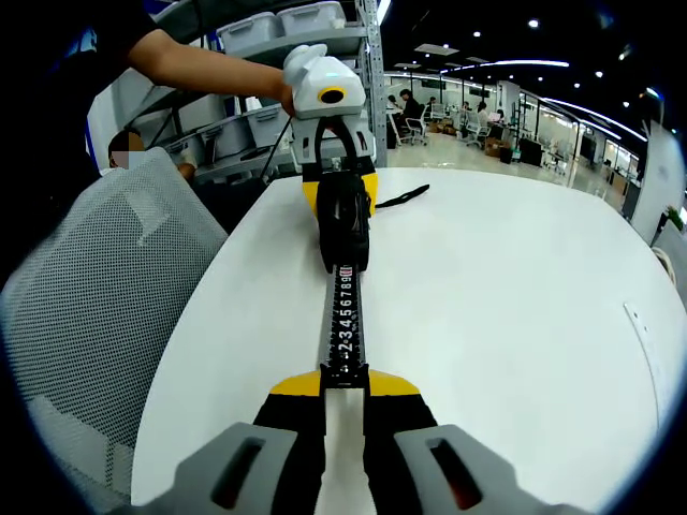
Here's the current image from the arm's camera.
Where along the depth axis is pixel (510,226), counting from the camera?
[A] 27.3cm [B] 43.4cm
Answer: [A] 27.3cm
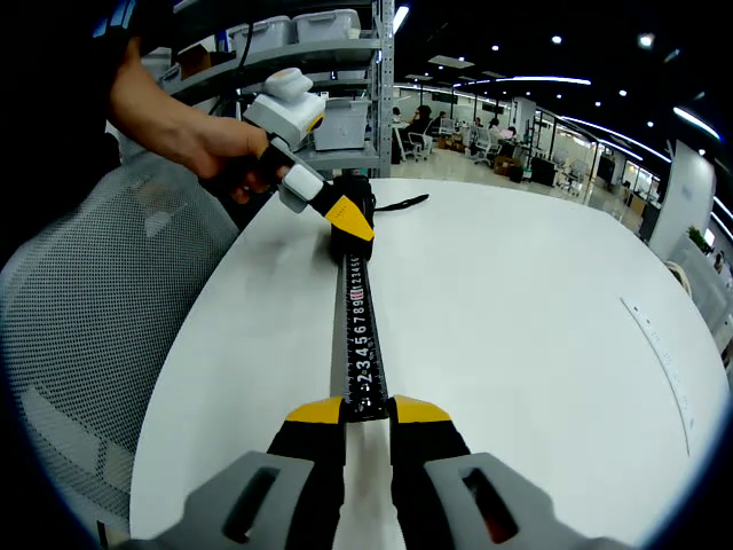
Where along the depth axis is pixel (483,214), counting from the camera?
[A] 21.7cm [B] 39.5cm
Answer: [B] 39.5cm
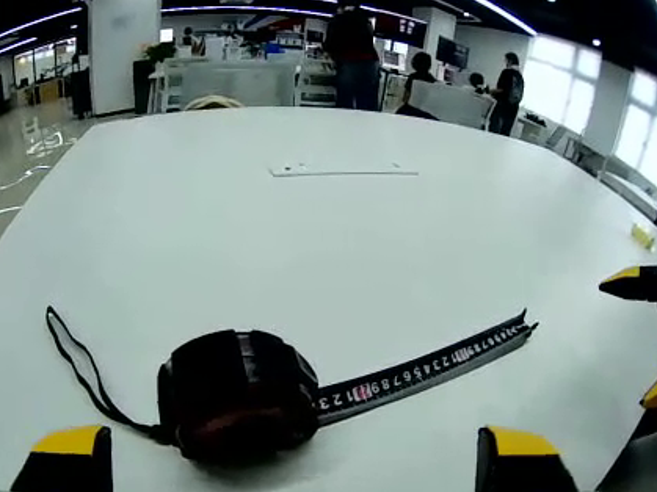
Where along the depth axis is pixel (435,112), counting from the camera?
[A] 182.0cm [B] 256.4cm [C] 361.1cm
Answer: [A] 182.0cm
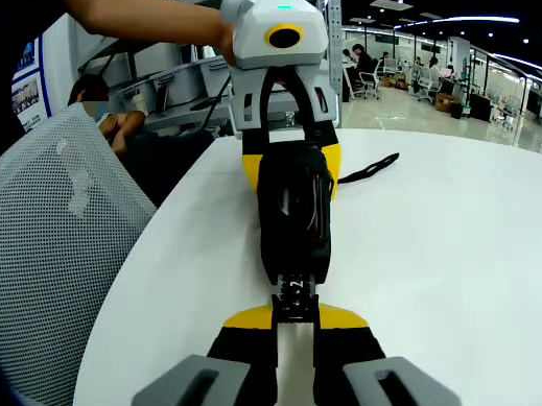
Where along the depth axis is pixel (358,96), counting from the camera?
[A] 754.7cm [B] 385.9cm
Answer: [B] 385.9cm
